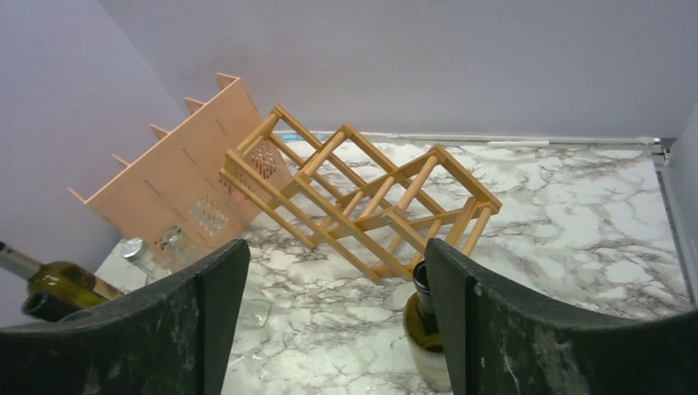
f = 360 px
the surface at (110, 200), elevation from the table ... 253 millimetres
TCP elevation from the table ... 448 millimetres
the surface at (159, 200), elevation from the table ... 196 millimetres
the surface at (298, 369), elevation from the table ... 0 millimetres
